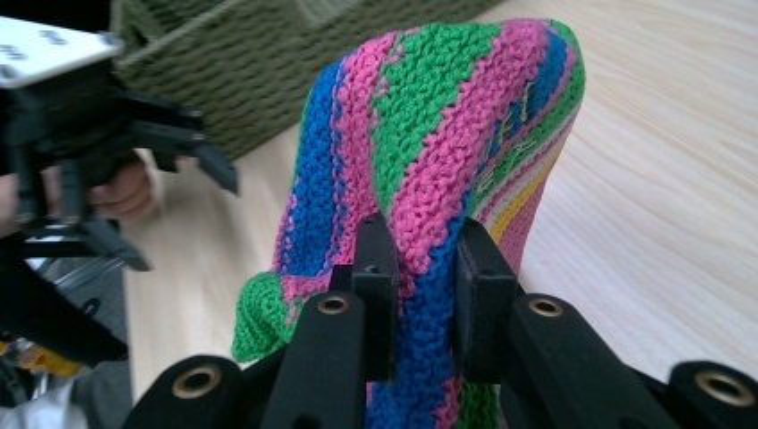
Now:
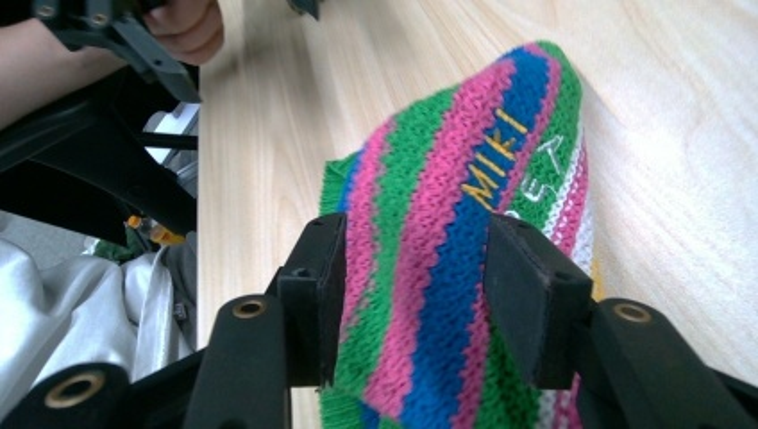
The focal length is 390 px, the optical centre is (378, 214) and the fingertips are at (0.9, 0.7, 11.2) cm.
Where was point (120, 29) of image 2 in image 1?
[86, 228]
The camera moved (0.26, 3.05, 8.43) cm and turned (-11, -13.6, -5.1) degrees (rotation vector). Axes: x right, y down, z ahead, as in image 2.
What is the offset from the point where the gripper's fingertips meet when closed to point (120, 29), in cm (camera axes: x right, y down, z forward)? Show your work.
Match in image 1: (86, 228)
Lens distortion: small
Without the rotation = (86, 228) rotated by (11, 13.6, 5.1) degrees = (210, 136)
Shift in y = 136 - 29 = 107 px
Pixels from centre = 136 - 214 = -78 px
Depth = (focal length * move down - pixels from centre * move ahead) / shift = (390 * 3.05 - (-78) * 8.43) / 107 = (1189.5 - (-657.54)) / 107 = 1847.04 / 107 = 17.3 cm
Right of the camera: about -11.6 cm
Down from the camera: about -8.3 cm
From the fingertips = (right, down, depth) - fingertips = (-11.6, -8.3, 17.3) - (0.9, 0.7, 11.2) = (-12.5, -9.0, 6.1) cm
Between the fingers? no
